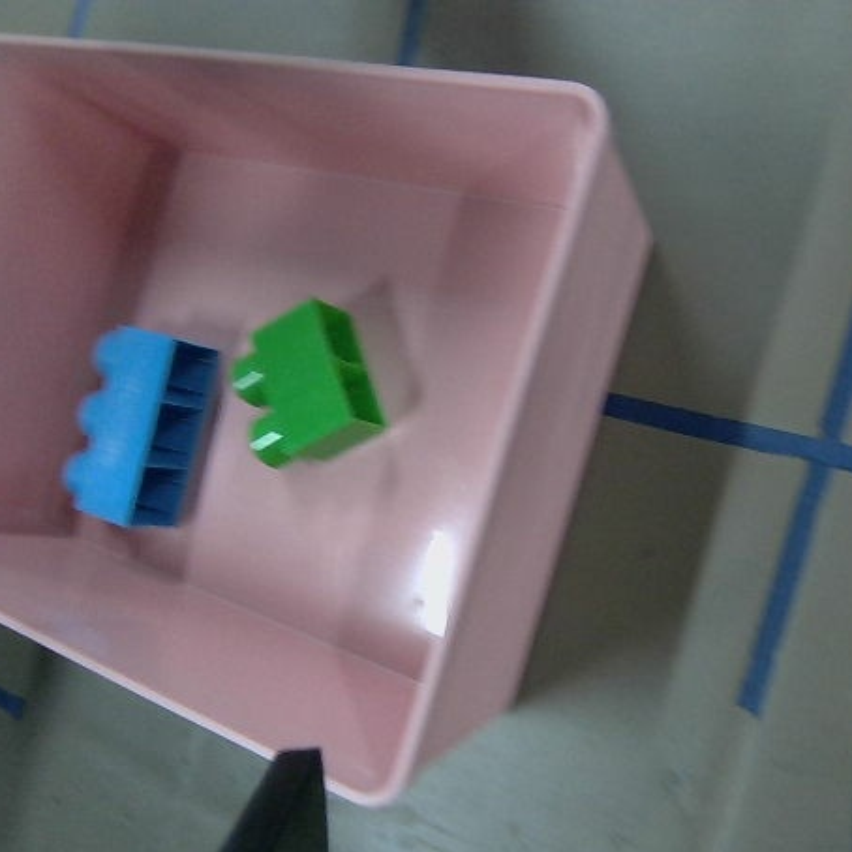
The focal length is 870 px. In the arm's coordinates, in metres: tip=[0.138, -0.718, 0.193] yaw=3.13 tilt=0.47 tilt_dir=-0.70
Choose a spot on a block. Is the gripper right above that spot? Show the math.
Block: pixel (145, 421)
Where the gripper would land: (742, 680)
Gap right in the image: about -0.269 m
Gap up in the image: about 0.121 m
Image right, in the arm's axes = (cos(yaw), sin(yaw)) = (cos(3.13), sin(3.13)) = (-1.000, 0.012)
Image up, in the arm's axes = (-sin(yaw), cos(yaw)) = (-0.012, -1.000)
Move = gap right * image right + gap up * image up = -0.269 * (-1.000, 0.012) + 0.121 * (-0.012, -1.000) = (0.268, -0.124) m
Target = tip + move = (0.138, -0.718) + (0.268, -0.124) = (0.406, -0.842) m
Length of the move = sqrt(0.268^2 + (-0.124)^2) = 0.295 m
Lined up (within 0.02 m)? 0.295 >= 0.02, so no
